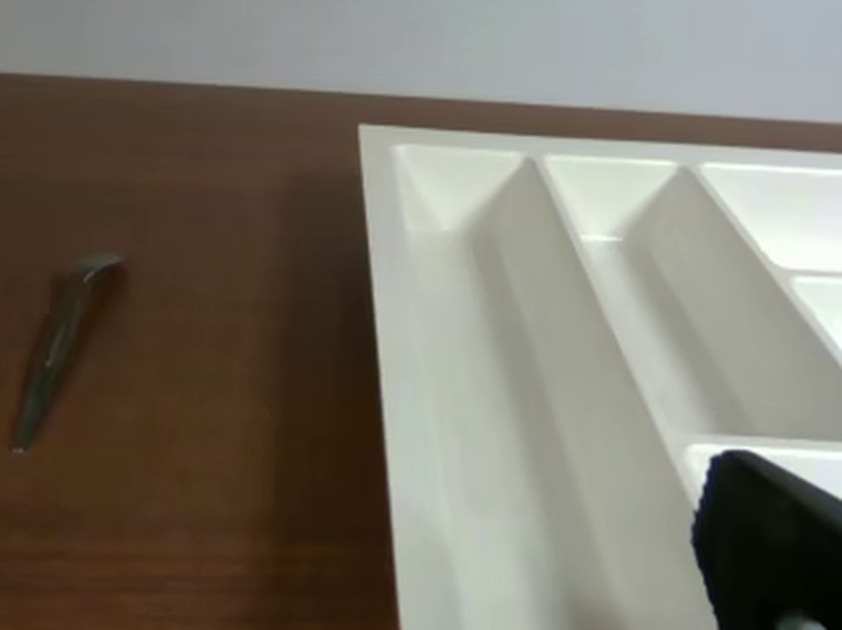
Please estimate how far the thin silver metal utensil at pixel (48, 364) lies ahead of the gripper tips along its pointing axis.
Approx. 220 mm

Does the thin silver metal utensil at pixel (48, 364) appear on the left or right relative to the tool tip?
Left

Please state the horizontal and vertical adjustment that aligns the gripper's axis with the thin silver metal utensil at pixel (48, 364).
Left: 108 mm; down: 147 mm

